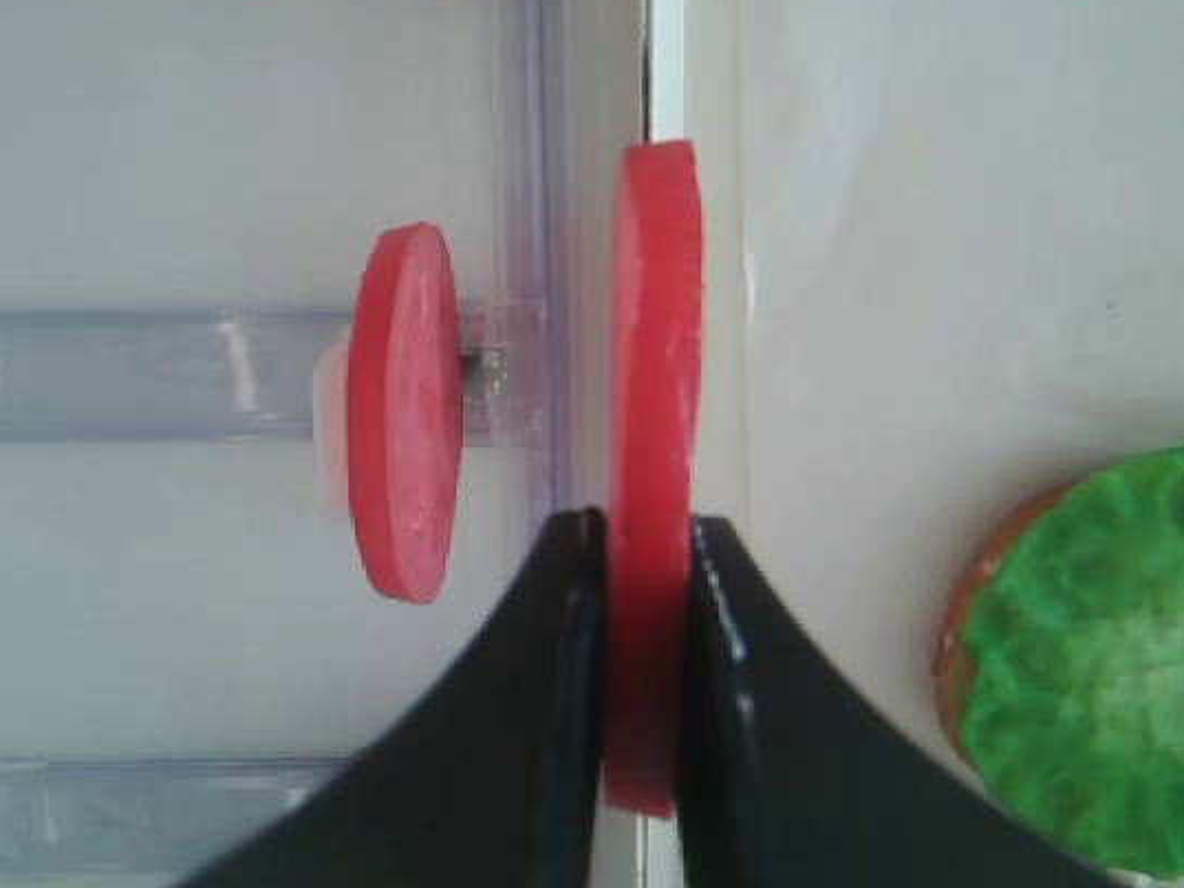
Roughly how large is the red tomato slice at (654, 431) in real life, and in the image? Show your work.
Physical size ≈ 6.4 cm
Edges: (645, 811), (662, 144)
Apparent size = √((662 − 645)² + (811 − 144)²) = 667 px
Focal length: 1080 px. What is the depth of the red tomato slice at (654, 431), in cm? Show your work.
Depth = focal length × physical size ÷ apparent size = 1080 × 6.4 ÷ 667 = 10.4 cm
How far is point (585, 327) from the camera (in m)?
0.27
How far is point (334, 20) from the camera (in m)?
0.26
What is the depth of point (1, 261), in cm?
27.0
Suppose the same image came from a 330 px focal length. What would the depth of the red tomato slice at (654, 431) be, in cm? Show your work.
Depth = focal length × physical size ÷ apparent size = 330 × 6.4 ÷ 667 = 3.2 cm
